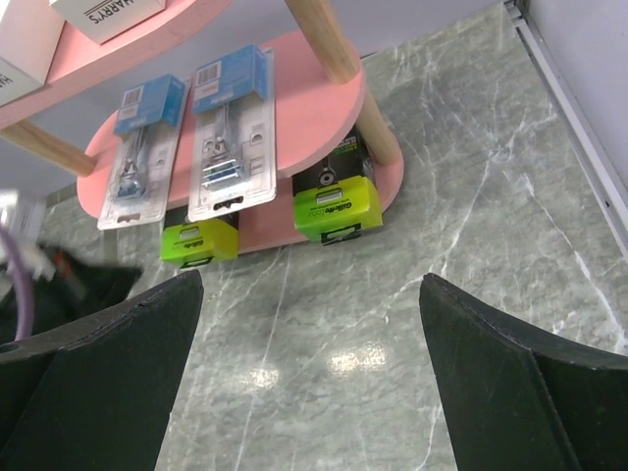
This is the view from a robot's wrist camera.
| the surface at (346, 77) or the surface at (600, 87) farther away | the surface at (600, 87) |
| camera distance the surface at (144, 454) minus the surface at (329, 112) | -10.4 inches |
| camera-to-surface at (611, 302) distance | 15.3 inches |
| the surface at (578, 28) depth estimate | 17.8 inches |
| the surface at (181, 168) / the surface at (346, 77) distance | 8.1 inches |
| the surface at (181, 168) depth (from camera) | 16.9 inches |
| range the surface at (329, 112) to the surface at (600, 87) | 12.9 inches |
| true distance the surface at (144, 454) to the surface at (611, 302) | 17.6 inches |
